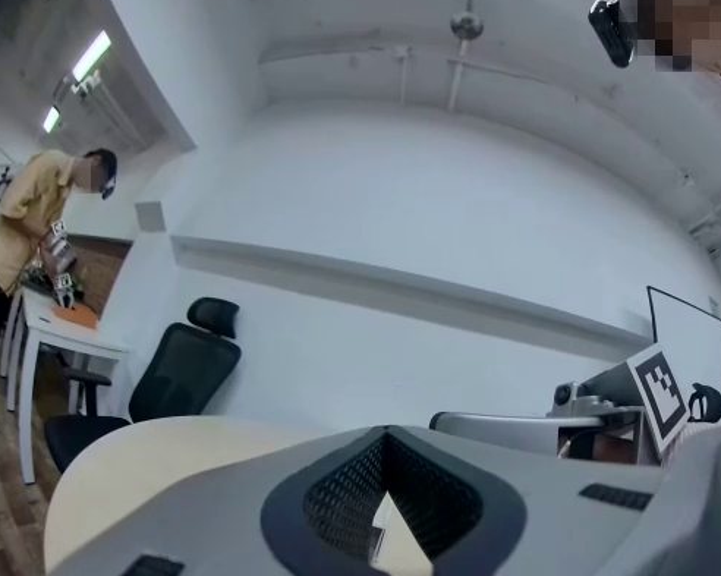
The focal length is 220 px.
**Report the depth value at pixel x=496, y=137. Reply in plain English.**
From the viewpoint of this photo, pixel x=496, y=137 is 1441 millimeters away.

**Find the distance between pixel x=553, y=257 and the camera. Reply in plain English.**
From where the picture was taken, pixel x=553, y=257 is about 935 millimeters away.

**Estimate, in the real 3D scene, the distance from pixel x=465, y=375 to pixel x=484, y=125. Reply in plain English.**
Between pixel x=465, y=375 and pixel x=484, y=125, the distance is 2019 millimeters.

